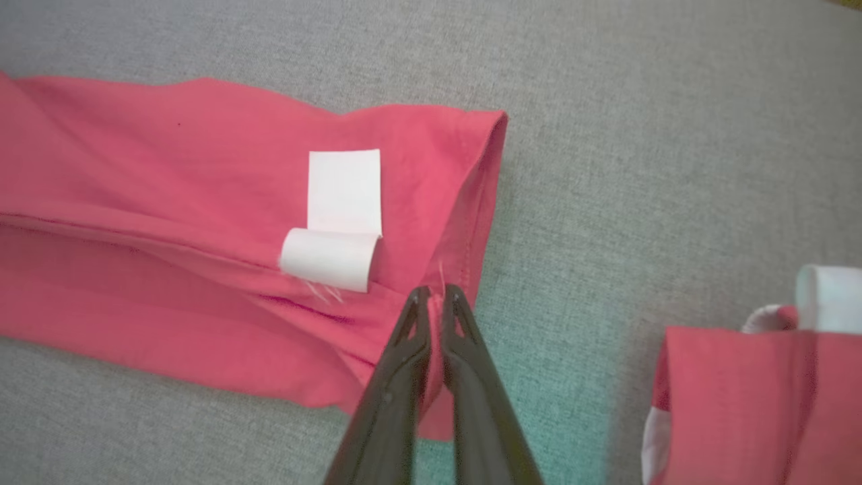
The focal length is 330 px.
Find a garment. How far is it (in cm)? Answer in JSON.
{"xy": [153, 172], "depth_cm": 13.0}
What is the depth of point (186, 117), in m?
0.132
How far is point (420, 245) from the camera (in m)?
0.118
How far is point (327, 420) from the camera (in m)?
0.124
